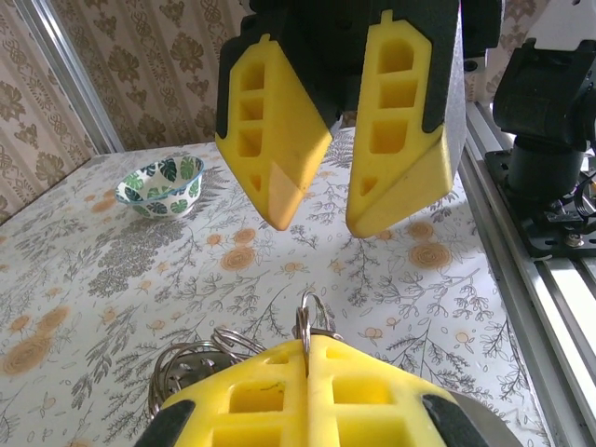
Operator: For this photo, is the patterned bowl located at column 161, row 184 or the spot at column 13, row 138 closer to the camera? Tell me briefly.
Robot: It looks like the patterned bowl located at column 161, row 184 is nearer.
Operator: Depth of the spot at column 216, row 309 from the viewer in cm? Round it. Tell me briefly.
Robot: It's about 35 centimeters away.
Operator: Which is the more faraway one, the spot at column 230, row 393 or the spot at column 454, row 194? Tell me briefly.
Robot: I'd go with the spot at column 454, row 194.
